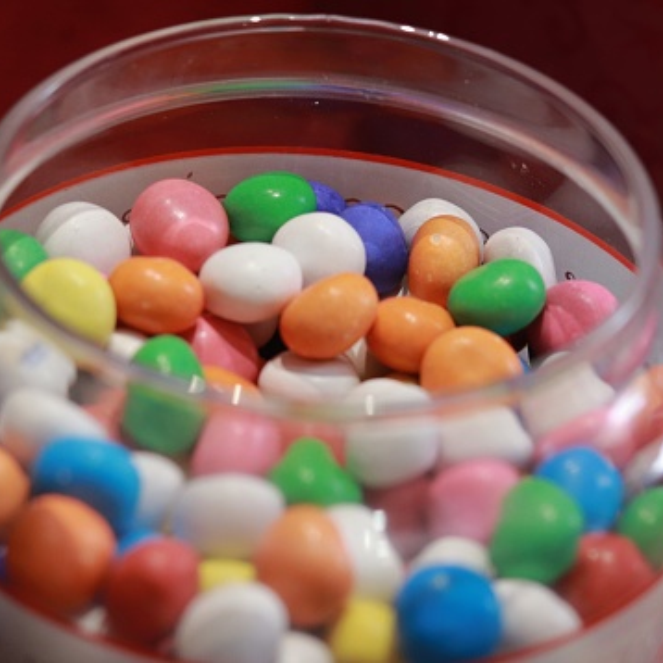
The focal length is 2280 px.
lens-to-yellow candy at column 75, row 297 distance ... 12.3 in.
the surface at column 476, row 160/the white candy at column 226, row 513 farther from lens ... The surface at column 476, row 160.
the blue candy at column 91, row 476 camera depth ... 11.1 in.
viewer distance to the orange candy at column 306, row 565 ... 10.9 in.
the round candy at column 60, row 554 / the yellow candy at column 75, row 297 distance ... 1.8 in.
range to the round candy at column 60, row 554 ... 11.0 in.
